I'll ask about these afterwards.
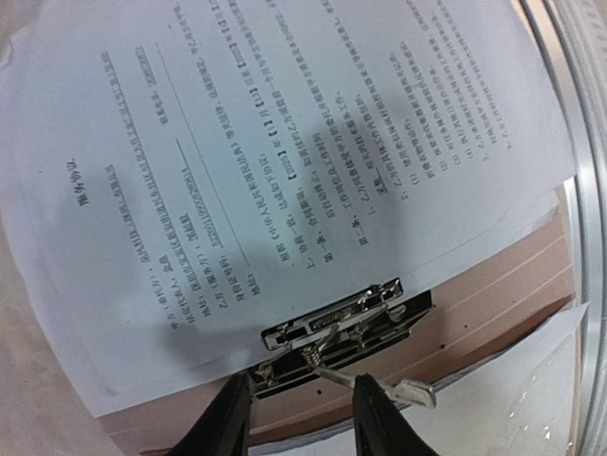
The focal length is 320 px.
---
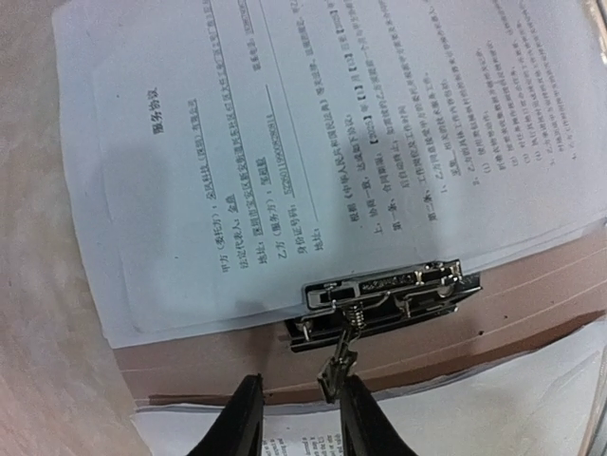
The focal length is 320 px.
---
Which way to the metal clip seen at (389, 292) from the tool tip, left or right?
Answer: right
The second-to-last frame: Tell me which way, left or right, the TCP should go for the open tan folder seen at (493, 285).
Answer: right
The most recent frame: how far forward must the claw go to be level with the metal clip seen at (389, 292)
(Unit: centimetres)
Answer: 5.4 cm
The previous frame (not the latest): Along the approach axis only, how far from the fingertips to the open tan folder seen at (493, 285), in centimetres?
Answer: 6.3 cm
